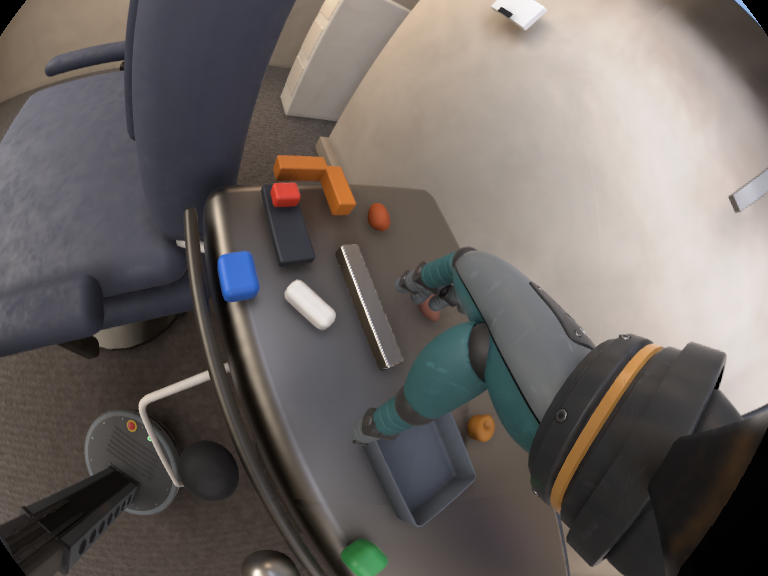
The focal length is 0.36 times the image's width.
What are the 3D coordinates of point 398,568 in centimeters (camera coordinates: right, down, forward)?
(2.0, 38.5, 24.0)

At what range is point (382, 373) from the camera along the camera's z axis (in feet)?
1.184

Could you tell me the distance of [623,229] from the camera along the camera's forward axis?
0.684 meters

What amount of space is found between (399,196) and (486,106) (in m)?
0.874

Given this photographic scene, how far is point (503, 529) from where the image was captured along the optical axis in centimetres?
34.3

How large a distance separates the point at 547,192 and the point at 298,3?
9.885 ft

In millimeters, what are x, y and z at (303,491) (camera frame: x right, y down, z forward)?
(-92, 233, 248)

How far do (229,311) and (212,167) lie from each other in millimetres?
246

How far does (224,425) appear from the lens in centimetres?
103.3

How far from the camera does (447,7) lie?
0.917m

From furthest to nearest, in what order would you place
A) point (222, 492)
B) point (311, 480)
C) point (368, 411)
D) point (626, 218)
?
point (626, 218), point (311, 480), point (222, 492), point (368, 411)

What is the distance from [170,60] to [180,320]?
128.0 cm

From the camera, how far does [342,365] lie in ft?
1.103

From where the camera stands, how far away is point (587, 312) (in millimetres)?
842

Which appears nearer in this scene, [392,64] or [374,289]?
[374,289]

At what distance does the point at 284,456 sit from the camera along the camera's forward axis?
0.258 metres

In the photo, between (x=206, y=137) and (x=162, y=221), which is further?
(x=162, y=221)

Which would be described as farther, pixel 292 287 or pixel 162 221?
pixel 162 221

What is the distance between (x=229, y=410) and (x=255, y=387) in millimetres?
45

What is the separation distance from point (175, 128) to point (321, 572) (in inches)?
22.99

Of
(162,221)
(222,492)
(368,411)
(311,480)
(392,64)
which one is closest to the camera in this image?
(368,411)

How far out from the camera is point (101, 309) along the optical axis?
12.31 inches

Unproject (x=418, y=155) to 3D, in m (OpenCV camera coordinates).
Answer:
(0.184, -0.707, 1.354)
